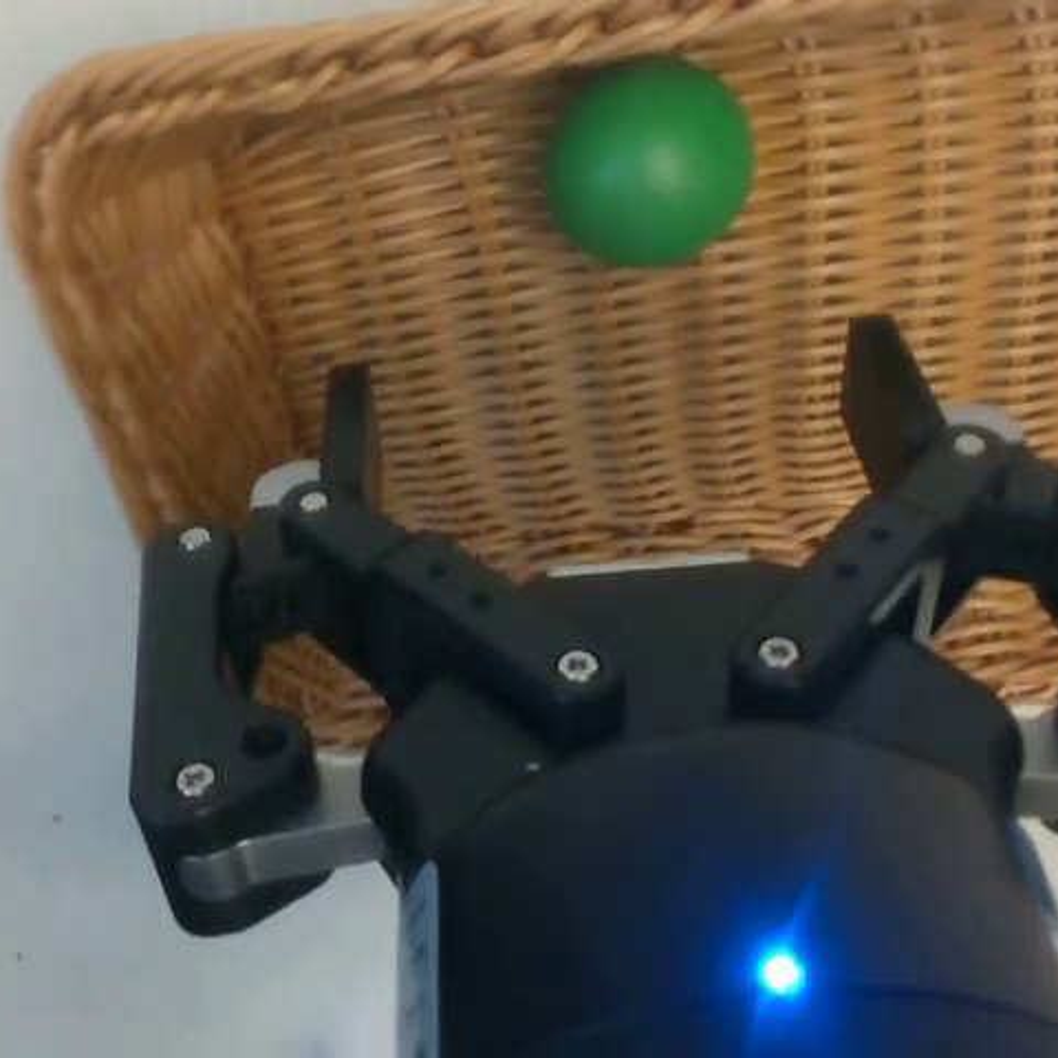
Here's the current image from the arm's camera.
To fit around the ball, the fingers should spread 4.2 cm.
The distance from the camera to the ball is 27.0 cm.
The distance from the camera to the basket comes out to 30.2 cm.
